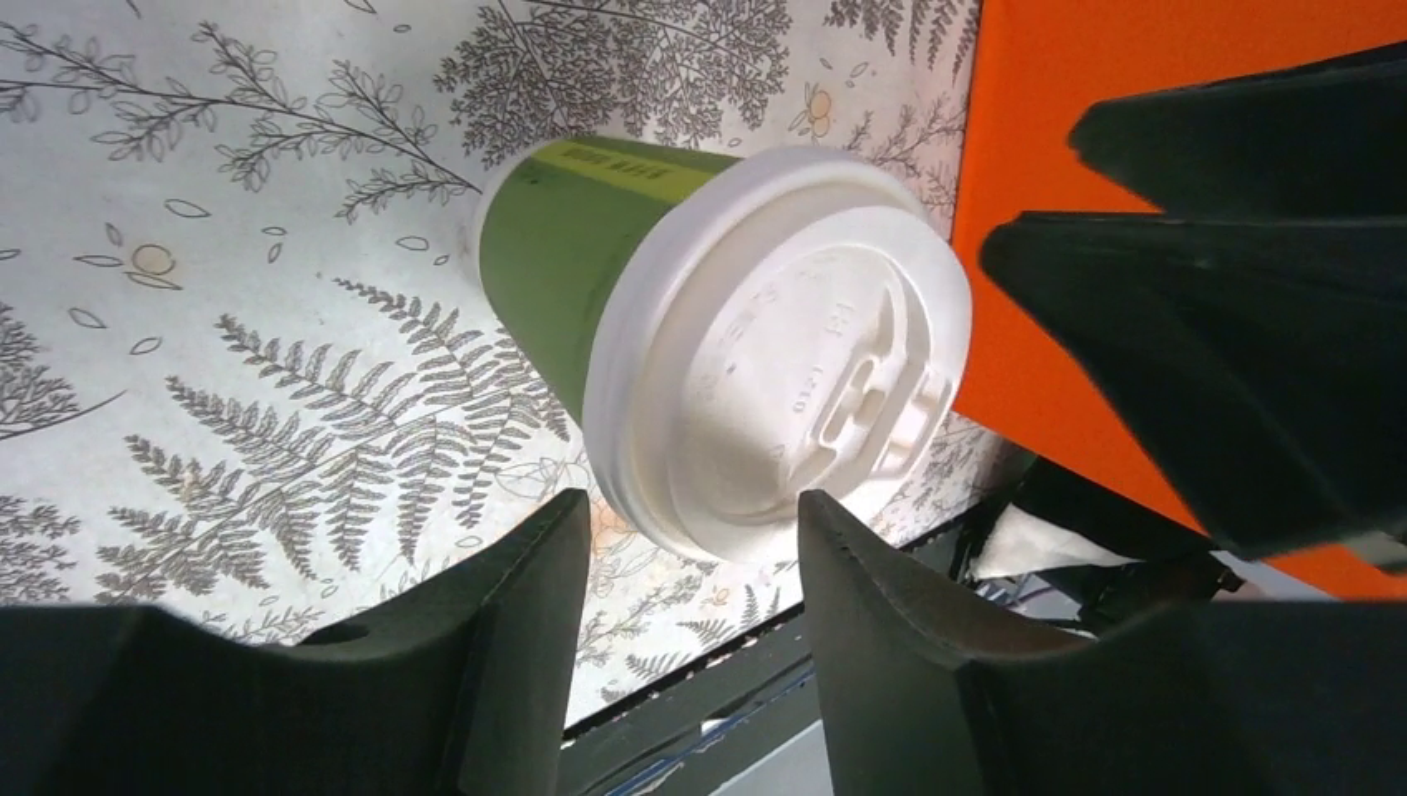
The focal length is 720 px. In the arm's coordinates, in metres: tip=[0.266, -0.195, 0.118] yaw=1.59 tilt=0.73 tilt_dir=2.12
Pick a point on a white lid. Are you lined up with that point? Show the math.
White lid: at (778, 349)
Spot straight below the gripper: (696, 495)
Offset right in the image: about 0.013 m
Offset up in the image: about 0.033 m
Image right, in the arm's axes = (cos(yaw), sin(yaw)) = (cos(1.59), sin(1.59)) = (-0.019, 1.000)
Image up, in the arm's axes = (-sin(yaw), cos(yaw)) = (-1.000, -0.019)
Move = offset right * image right + offset up * image up = 0.013 * (-0.019, 1.000) + 0.033 * (-1.000, -0.019) = (-0.033, 0.012) m
New position = tip + move = (0.266, -0.195) + (-0.033, 0.012) = (0.233, -0.183) m
Distance to move = sqrt((-0.033)^2 + 0.012^2) = 0.035 m
Lined up (within 0.02 m)? 0.035 >= 0.02, so no
